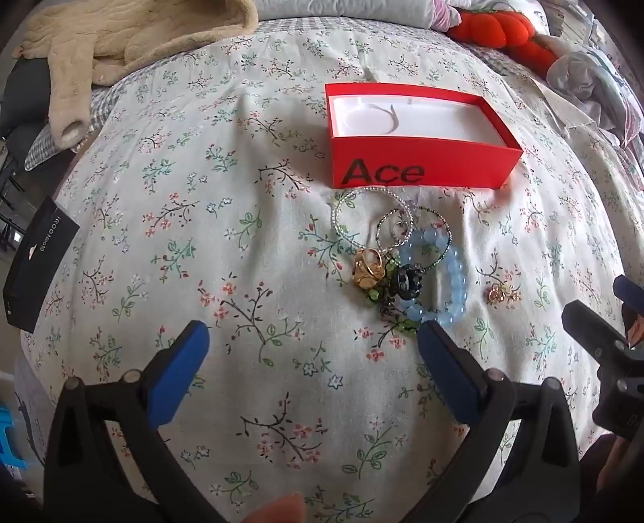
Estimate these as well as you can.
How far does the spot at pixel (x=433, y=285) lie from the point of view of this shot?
0.164 m

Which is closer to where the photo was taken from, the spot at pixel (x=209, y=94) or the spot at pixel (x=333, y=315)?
The spot at pixel (x=333, y=315)

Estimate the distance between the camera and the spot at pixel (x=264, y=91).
0.308 m

